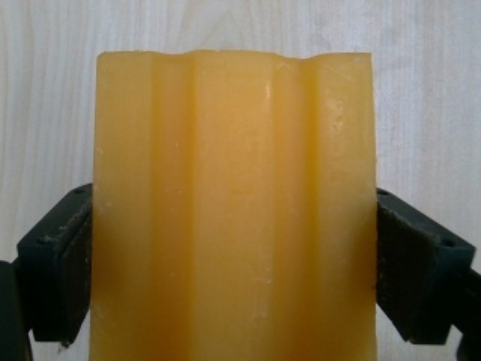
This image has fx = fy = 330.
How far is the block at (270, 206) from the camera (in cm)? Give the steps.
Actual span ≈ 6.5 cm
Edge pixels: (93, 206), (376, 206)
Span in pixels = 376 - 93 = 283 px
Depth = focal length · actual span / span in pixels = 330 · 6.5 / 283 = 7.6 cm
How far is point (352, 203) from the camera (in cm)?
7.4
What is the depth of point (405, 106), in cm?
16.4
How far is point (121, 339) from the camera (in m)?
0.074
